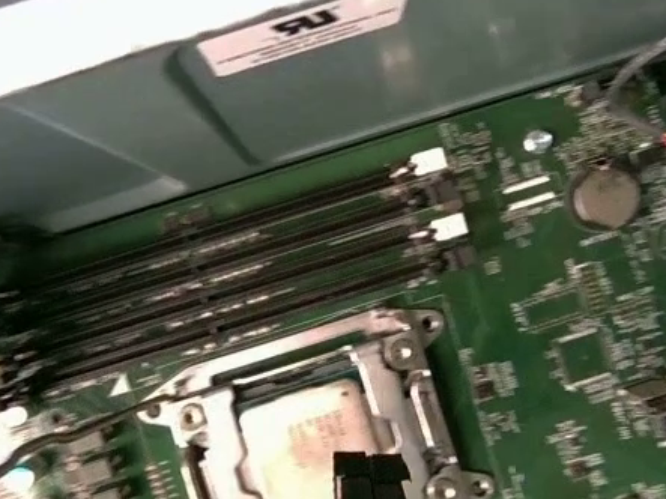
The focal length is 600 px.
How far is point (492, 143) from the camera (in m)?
0.20
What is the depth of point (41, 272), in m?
0.20
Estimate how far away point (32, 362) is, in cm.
19.1
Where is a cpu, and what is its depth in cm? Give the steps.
Position in the image: (311, 442)
Opposite edges: (244, 476), (372, 431)
Size in pixels = sqrt((372 - 244)**2 + (476 - 431)**2) = 136 px
Real size ~ 4.3 cm
Distance from the camera = focal length * real size / size in pixels = 600 * 4.3 / 136 = 19.0 cm
